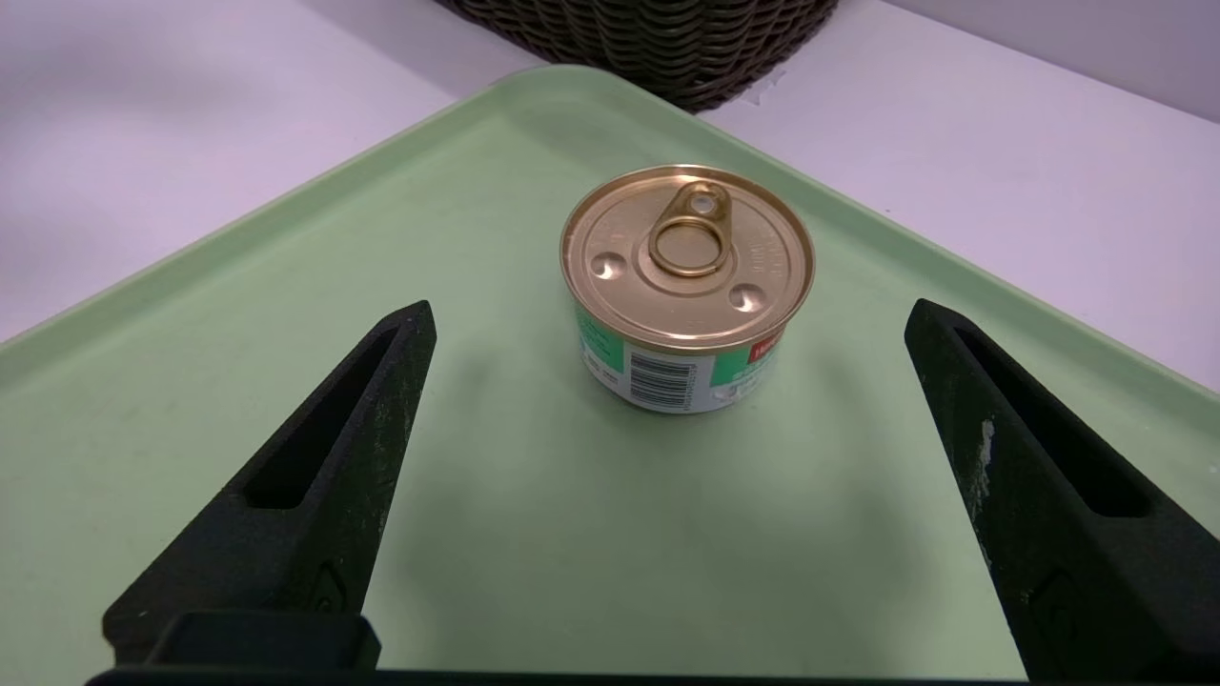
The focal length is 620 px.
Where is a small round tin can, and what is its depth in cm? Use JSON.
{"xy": [688, 249], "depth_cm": 16.8}
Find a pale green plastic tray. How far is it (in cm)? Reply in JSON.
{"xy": [735, 541], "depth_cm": 15.4}
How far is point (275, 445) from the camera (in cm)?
8.1
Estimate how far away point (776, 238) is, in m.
0.169
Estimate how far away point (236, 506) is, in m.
0.072
